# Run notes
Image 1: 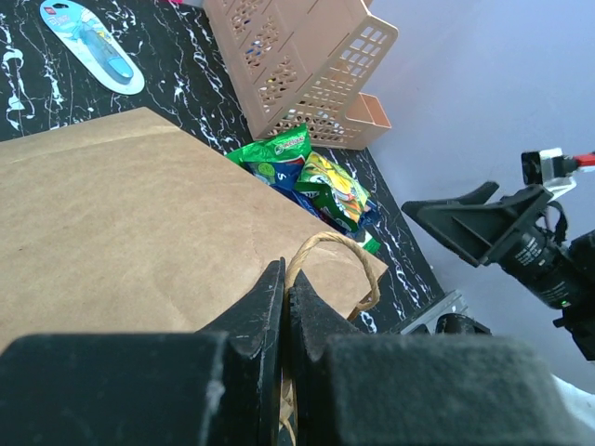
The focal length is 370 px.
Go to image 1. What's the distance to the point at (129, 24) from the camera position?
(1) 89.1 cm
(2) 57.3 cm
(2) 57.3 cm
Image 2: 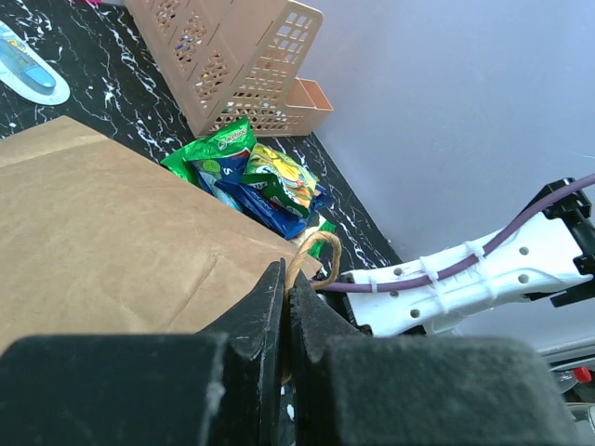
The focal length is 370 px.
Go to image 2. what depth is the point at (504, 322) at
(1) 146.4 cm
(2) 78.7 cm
(2) 78.7 cm
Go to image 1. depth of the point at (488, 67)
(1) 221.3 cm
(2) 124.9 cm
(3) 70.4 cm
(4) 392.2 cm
(3) 70.4 cm
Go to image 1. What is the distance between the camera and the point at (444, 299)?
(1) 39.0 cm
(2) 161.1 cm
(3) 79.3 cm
(3) 79.3 cm
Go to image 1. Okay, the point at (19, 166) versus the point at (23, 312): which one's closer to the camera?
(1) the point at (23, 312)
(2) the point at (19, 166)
(1) the point at (23, 312)
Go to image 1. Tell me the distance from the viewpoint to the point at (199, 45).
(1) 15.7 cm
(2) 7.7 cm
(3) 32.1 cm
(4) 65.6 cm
(4) 65.6 cm
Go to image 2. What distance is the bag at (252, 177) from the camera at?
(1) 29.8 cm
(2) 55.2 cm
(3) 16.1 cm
(2) 55.2 cm
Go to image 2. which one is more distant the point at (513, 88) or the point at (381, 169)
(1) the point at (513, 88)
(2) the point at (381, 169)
(2) the point at (381, 169)
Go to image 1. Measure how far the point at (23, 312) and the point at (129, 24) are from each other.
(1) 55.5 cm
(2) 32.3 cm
(1) 55.5 cm
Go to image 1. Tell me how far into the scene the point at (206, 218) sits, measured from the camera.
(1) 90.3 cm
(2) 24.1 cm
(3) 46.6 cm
(2) 24.1 cm
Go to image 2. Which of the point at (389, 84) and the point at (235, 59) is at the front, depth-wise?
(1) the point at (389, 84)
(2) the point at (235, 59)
(2) the point at (235, 59)
